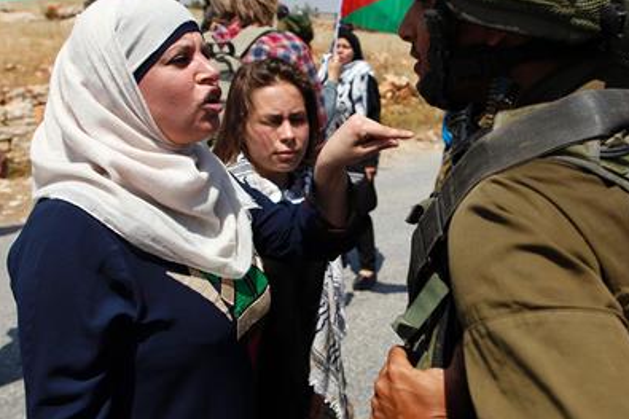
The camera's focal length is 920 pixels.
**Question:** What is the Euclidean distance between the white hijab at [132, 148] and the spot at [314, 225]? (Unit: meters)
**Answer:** About 0.41 m, straight-line.

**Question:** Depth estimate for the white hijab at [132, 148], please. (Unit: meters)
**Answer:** 1.66 m from the camera.

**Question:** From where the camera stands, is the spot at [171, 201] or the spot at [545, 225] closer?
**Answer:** The spot at [545, 225] is nearer the lens.

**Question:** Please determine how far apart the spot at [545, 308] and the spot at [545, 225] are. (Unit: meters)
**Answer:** Just about 0.12 m.

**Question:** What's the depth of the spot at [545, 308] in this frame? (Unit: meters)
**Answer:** Approximately 1.26 m.

